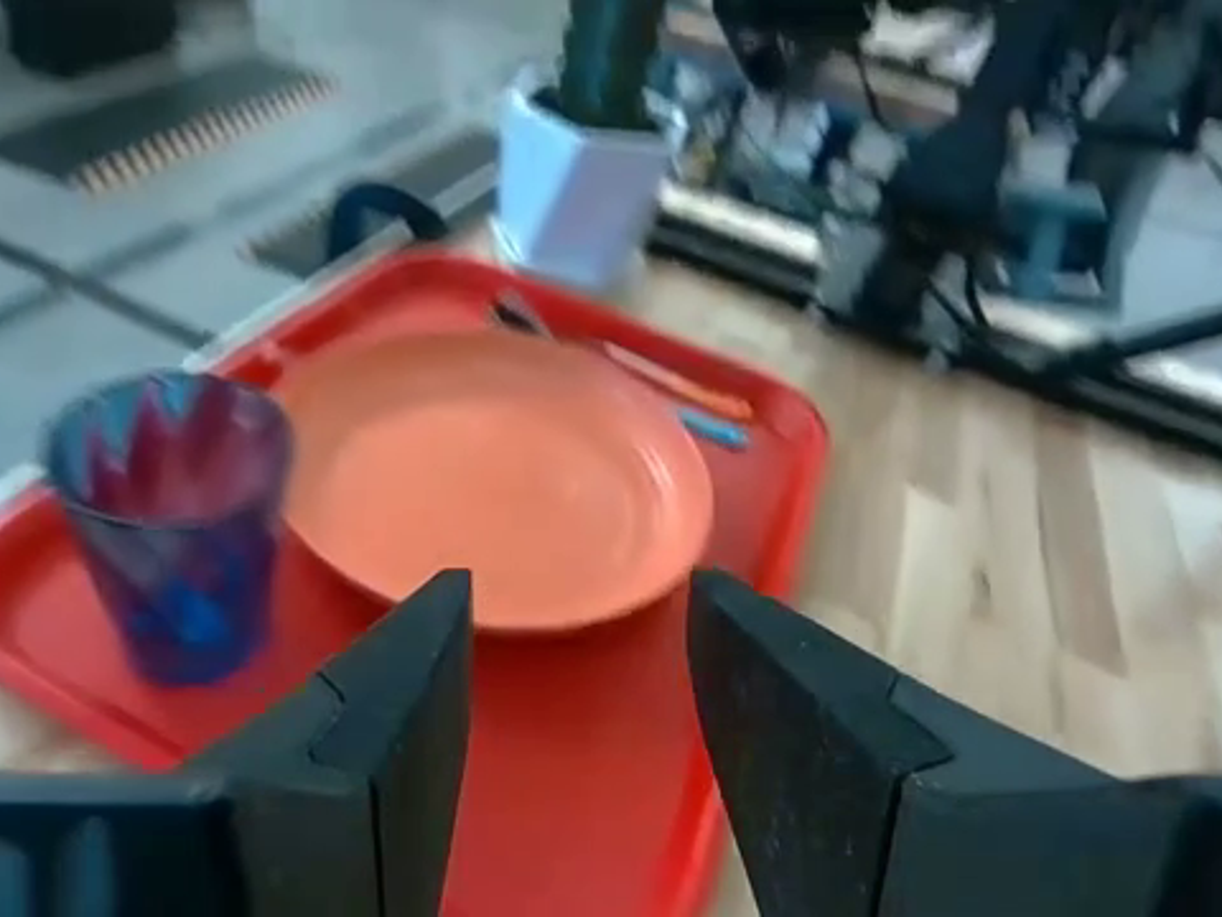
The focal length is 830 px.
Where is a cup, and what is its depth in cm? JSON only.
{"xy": [166, 447], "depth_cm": 34.7}
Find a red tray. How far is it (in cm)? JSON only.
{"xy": [591, 816], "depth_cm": 34.8}
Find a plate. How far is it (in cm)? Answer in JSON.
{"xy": [495, 459], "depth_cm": 50.3}
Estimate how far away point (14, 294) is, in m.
1.973
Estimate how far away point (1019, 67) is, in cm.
58.4
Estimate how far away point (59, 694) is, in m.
0.325
